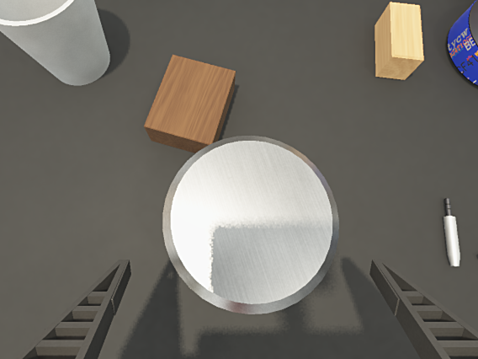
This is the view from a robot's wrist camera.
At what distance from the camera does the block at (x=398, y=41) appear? 25.9 centimeters
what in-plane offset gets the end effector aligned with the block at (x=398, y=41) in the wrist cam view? right 12.3 centimeters, up 9.1 centimeters
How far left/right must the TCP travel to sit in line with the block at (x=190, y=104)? left 3.6 centimeters
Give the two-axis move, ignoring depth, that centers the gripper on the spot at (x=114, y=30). left 11.0 centimeters, up 9.9 centimeters
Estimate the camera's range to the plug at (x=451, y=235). 23.6 centimeters
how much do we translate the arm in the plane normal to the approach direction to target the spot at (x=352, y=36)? right 10.2 centimeters, up 9.4 centimeters
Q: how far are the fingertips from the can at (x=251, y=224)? 2.4 centimeters
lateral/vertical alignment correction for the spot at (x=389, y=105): right 12.5 centimeters, up 4.1 centimeters
